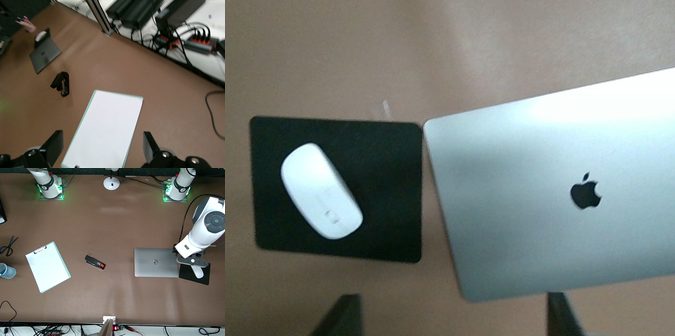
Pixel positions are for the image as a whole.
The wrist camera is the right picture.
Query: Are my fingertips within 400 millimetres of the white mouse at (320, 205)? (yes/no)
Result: Yes.
